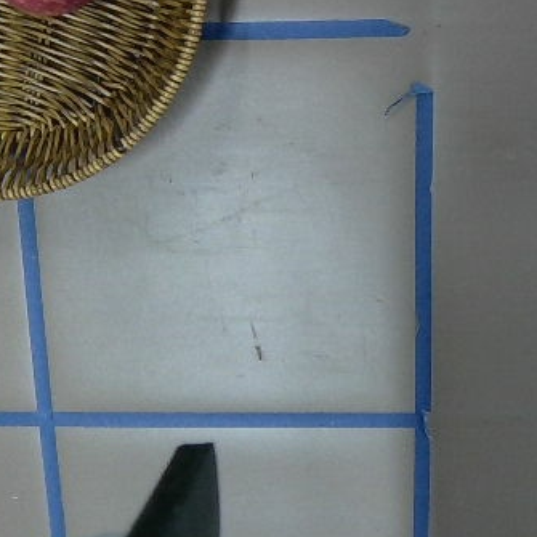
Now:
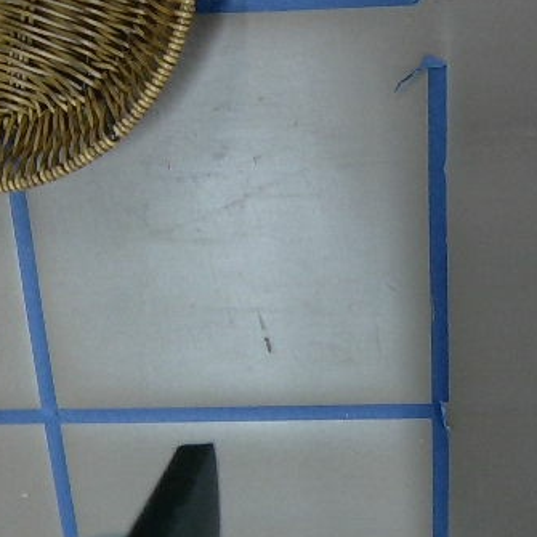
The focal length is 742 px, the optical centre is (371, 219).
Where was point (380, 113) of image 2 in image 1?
[371, 134]
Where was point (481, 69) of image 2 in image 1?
[465, 96]
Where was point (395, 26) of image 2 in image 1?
[385, 55]
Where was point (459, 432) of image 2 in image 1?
[440, 441]
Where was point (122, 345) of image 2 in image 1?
[119, 351]
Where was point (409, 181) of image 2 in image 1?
[396, 199]
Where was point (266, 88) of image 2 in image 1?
[265, 110]
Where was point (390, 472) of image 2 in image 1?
[373, 480]
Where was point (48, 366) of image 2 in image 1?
[48, 370]
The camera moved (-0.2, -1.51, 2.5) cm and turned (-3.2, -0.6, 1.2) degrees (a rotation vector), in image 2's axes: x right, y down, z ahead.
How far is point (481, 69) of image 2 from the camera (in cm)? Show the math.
In image 1: (465, 96)
Lens distortion: small
Without the rotation = (465, 96) rotated by (3.2, 0.6, -1.2) degrees = (471, 51)
Shift in y = 51 - 69 = -18 px
Pixels from centre = 51 - 219 = -168 px
Depth = (focal length * move down - pixels from centre * move ahead) / shift = (742 * (-1.51) - (-168) * 2.5) / (-18) = (-1120.42 - (-420)) / (-18) = -700.42 / (-18) = 38.9 cm
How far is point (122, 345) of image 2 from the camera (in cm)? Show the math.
In image 1: (119, 351)
Lens distortion: small
Without the rotation = (119, 351) rotated by (3.2, 0.6, -1.2) degrees = (132, 313)
Shift in y = 313 - 345 = -32 px
Pixels from centre = 313 - 219 = 94 px
Depth = (focal length * move down - pixels from centre * move ahead) / shift = (742 * (-1.51) - 94 * 2.5) / (-32) = (-1120.42 - 235) / (-32) = -1355.42 / (-32) = 42.4 cm
